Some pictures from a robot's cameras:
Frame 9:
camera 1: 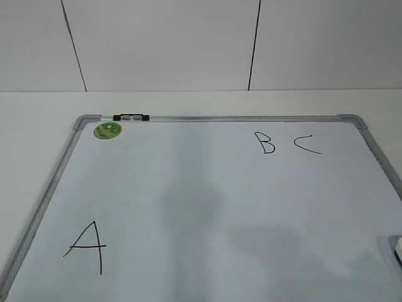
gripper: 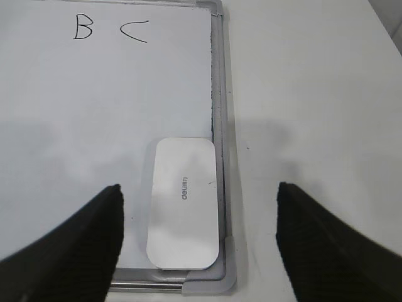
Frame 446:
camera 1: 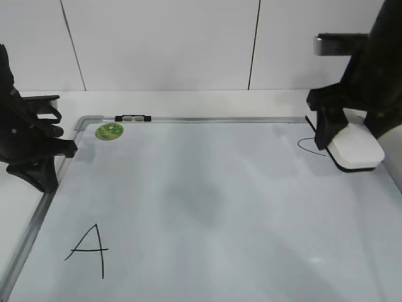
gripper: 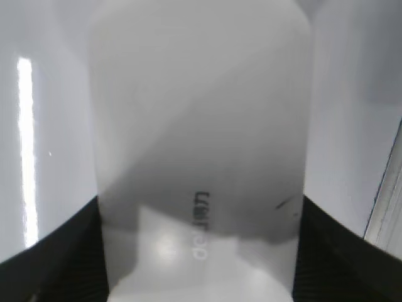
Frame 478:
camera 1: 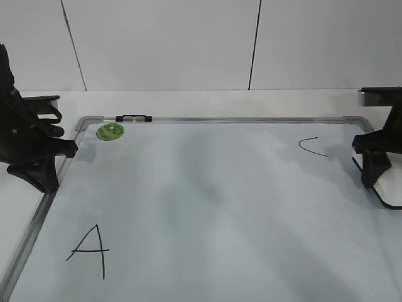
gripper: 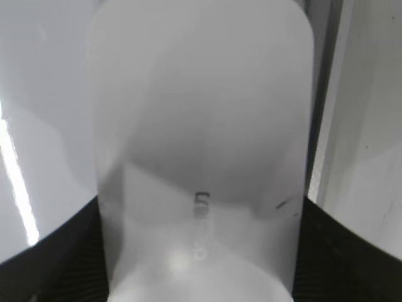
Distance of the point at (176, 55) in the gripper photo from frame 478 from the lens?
Approx. 0.080 m.
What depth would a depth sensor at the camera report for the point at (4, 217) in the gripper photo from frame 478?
Approx. 0.155 m.
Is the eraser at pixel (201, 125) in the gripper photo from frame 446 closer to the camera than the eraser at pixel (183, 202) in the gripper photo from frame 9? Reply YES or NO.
YES.
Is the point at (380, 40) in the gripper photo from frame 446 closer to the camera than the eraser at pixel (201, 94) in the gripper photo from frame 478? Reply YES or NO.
NO.
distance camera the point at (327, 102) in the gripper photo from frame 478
Approx. 0.135 m.
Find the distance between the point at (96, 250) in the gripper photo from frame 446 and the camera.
Approx. 0.090 m.
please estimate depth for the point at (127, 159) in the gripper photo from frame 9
Approx. 0.337 m.
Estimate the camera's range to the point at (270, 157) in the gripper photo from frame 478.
Approx. 0.086 m.
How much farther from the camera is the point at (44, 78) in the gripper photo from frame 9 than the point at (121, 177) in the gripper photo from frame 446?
0.314 m.
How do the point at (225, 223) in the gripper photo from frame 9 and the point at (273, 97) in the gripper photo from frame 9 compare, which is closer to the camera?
The point at (225, 223) in the gripper photo from frame 9.
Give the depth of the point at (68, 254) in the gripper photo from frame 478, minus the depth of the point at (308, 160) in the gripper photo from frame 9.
-0.280 m.
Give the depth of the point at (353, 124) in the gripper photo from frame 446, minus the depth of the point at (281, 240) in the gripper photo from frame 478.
0.114 m.
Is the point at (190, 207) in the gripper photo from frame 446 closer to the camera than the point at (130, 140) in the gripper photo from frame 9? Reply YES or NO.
YES.
